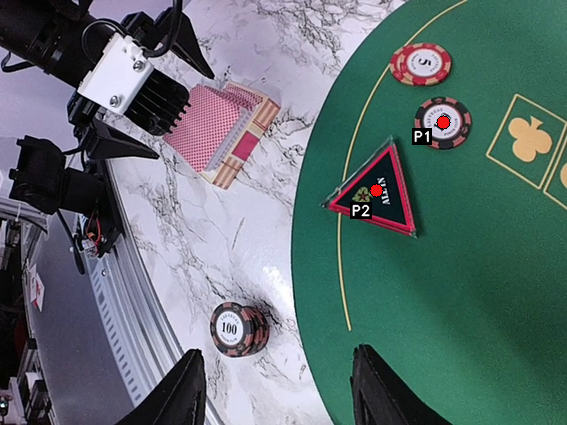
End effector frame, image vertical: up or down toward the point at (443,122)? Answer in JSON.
{"estimate": "up"}
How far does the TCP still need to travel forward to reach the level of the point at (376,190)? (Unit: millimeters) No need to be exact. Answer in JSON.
{"estimate_mm": 119}
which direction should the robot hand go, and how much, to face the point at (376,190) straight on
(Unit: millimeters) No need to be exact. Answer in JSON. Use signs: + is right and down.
{"right_mm": 66, "down_mm": -14}
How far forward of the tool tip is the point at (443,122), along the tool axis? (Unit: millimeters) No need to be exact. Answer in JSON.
{"estimate_mm": 125}
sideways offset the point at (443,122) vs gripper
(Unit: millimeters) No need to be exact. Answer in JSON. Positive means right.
{"right_mm": 112}
